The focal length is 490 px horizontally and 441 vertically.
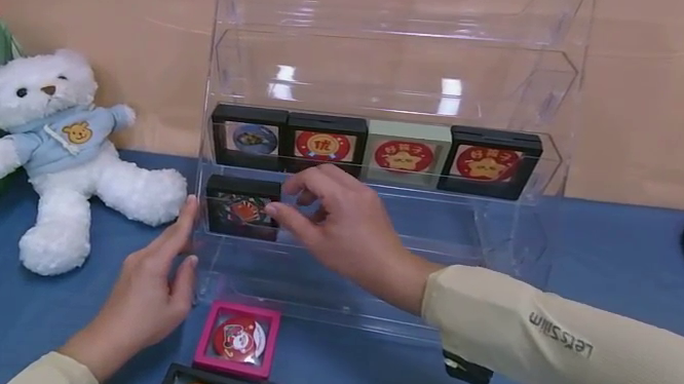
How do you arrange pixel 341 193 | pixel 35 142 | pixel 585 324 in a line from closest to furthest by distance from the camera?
pixel 585 324 → pixel 341 193 → pixel 35 142

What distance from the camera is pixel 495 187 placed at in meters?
0.49

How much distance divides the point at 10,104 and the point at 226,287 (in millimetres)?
348

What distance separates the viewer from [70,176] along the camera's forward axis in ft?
1.81

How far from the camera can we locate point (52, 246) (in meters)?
0.48

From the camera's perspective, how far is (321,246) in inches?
16.30

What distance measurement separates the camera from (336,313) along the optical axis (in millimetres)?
525

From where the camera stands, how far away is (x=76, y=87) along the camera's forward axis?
21.59 inches

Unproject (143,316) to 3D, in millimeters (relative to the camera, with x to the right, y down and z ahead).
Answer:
(-162, 114, 396)

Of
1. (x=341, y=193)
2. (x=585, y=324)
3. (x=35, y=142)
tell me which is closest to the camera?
(x=585, y=324)

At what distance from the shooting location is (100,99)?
64.4cm

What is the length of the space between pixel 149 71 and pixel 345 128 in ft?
1.07

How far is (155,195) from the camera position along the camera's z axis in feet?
1.84

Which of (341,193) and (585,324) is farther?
(341,193)

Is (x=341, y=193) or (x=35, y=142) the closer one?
(x=341, y=193)

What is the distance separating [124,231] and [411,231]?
34.8cm

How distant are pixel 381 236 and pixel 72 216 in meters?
0.35

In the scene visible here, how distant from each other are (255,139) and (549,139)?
258mm

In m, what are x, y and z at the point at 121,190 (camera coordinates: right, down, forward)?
(-0.270, 0.002, 0.572)

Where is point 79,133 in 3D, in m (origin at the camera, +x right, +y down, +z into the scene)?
(-0.321, -0.076, 0.550)

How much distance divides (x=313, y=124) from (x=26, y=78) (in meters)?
0.36

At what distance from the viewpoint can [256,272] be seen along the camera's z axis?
0.59 metres
